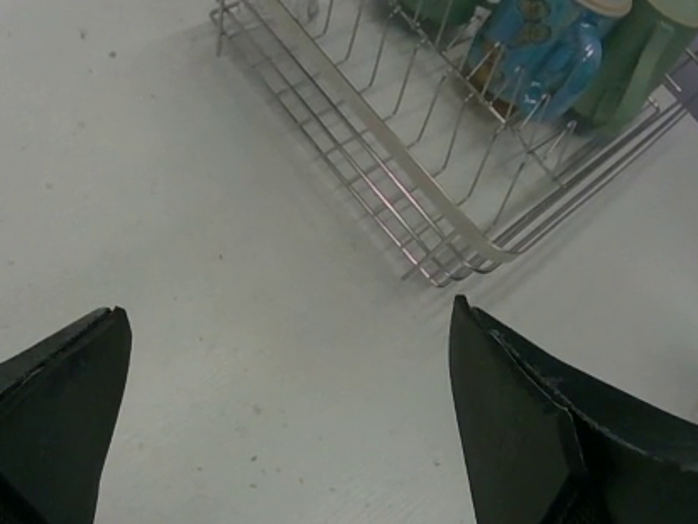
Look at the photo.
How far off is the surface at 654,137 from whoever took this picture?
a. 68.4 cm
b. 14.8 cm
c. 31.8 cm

a.

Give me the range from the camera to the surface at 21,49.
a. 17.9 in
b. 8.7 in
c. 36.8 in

a.

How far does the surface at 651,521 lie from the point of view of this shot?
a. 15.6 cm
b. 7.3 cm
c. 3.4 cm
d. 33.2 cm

b.

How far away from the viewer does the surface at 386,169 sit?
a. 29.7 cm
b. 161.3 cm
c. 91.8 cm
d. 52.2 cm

d.

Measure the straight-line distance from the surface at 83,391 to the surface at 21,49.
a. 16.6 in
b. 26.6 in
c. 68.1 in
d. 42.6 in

a.

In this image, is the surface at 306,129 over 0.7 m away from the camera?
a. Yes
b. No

b.

